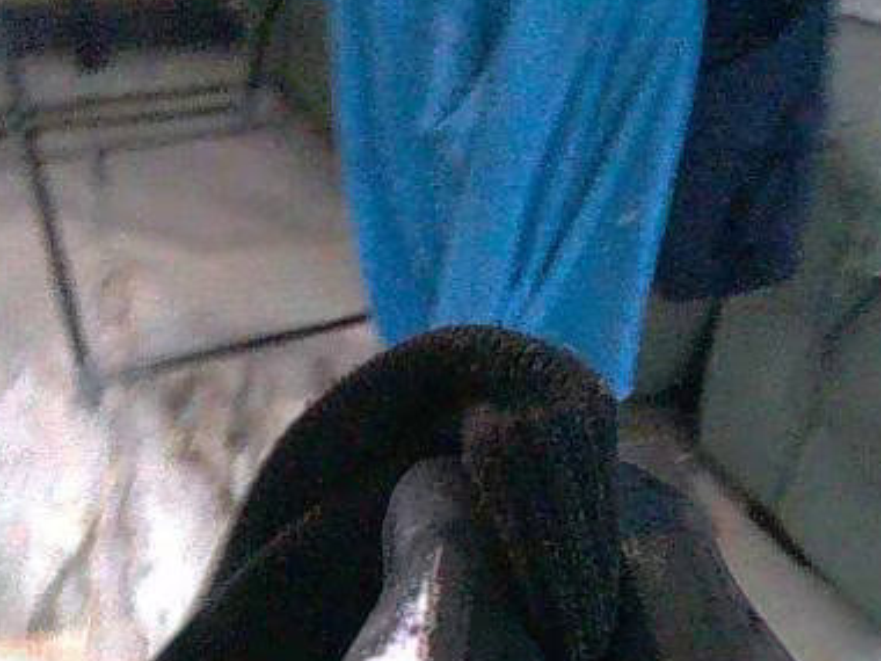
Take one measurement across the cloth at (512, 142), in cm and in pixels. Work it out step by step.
Real span ≈ 33.7 cm
Edge pixels: (339, 142), (680, 142)
Apparent span = 680 − 339 = 341 px
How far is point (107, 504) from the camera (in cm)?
110.8
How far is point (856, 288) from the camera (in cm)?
93.9
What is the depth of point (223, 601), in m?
0.107
